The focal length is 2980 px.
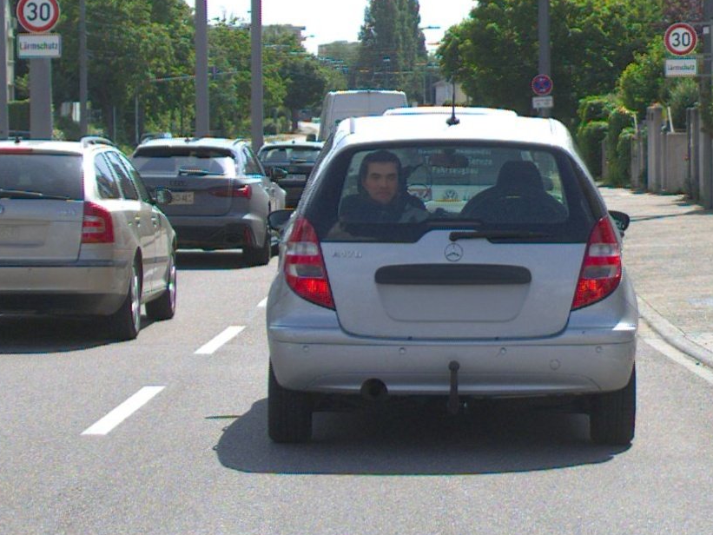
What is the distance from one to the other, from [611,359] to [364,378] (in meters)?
1.10

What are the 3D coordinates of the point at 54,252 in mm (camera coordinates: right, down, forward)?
(-2086, -105, 20682)

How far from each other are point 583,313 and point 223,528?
2.62 metres

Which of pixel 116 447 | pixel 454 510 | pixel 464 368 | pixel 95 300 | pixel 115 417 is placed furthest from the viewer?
pixel 95 300

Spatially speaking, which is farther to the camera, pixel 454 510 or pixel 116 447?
pixel 116 447

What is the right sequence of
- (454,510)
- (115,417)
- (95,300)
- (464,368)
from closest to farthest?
1. (454,510)
2. (464,368)
3. (115,417)
4. (95,300)

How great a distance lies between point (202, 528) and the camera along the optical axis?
37.0 feet

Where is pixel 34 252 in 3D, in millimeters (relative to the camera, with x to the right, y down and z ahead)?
(-2221, -105, 20656)

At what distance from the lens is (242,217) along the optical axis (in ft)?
111

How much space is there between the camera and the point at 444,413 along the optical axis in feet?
43.6

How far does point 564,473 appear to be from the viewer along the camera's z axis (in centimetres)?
1322

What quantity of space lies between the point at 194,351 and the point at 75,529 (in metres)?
9.30

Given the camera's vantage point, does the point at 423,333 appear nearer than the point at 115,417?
Yes

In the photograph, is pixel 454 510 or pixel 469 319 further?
pixel 469 319

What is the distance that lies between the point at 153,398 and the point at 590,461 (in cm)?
392

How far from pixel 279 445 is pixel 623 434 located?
1.74 meters

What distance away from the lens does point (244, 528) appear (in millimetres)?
11430

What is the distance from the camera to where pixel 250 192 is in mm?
33965

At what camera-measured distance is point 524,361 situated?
13232mm

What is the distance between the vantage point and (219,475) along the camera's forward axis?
42.8ft

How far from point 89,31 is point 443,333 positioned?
2852cm

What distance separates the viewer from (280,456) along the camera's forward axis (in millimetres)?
13811

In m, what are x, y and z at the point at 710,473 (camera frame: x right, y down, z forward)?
(1.58, 0.91, 13.26)
